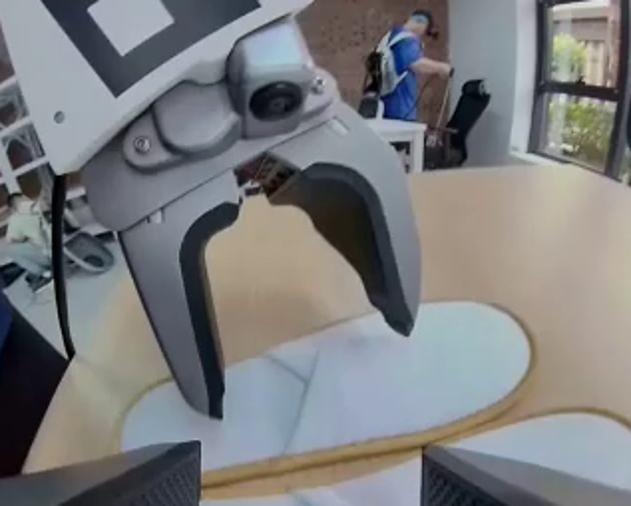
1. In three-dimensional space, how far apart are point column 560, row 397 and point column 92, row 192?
0.269m
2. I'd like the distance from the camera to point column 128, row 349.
0.220m
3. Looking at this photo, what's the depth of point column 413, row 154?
1.464m
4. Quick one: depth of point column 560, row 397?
0.131m
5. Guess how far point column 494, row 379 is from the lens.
0.152m
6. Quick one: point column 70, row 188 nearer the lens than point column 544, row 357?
No
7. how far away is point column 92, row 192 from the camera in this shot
0.120m
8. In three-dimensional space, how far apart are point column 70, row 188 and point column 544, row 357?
3.821m
